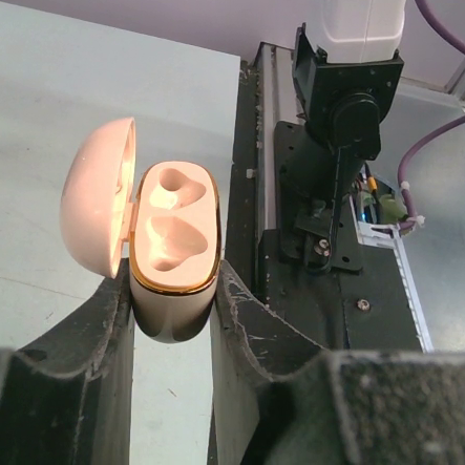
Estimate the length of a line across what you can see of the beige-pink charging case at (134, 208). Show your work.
Real size ≈ 4.7 cm
Edges: (79, 149), (213, 291)
Apparent size = √((213 - 79)² + (291 - 149)²) = 195 px
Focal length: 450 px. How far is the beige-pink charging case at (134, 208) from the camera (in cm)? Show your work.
Depth = focal length · real size / apparent size = 450 · 4.7 / 195 = 10.8 cm
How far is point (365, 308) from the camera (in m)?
0.342
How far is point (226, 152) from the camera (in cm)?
46.4
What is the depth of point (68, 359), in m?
0.071
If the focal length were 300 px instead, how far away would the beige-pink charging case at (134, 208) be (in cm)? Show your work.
Depth = focal length · real size / apparent size = 300 · 4.7 / 195 = 7.2 cm
